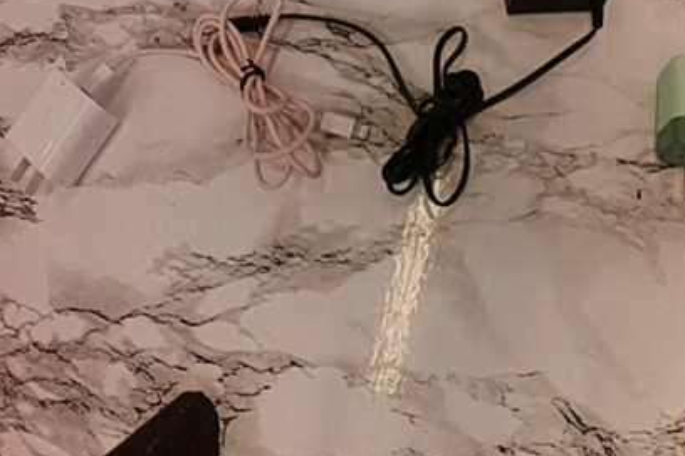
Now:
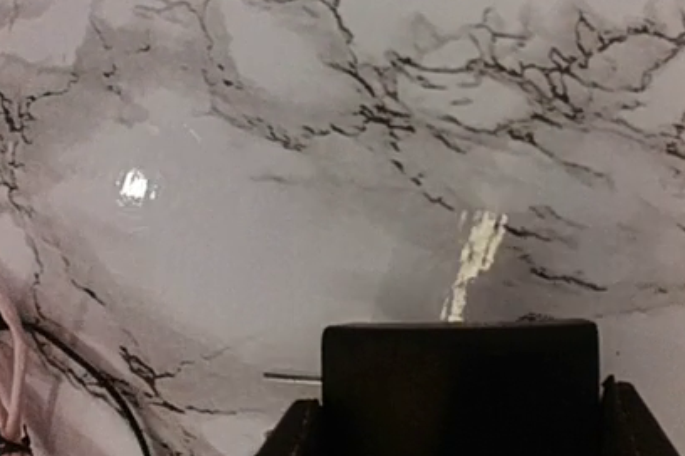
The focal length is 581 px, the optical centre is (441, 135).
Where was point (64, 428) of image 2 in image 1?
[281, 76]
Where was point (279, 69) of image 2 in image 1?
out of view
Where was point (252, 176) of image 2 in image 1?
out of view
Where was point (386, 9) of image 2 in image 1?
out of view
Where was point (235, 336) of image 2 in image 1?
[397, 7]
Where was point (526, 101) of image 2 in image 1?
out of view
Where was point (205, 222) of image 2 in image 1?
out of view
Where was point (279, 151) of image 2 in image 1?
out of view
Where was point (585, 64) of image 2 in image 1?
out of view
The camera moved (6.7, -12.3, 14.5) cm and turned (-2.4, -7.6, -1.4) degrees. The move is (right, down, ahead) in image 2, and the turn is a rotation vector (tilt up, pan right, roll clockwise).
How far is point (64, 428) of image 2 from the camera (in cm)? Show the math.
Match in image 1: (281, 76)
Lens distortion: too large to triangulate
Estimated depth ≈ 12.5 cm
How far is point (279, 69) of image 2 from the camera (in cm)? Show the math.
Match in image 1: out of view, so can't triangulate
Estimated depth ≈ 15.0 cm
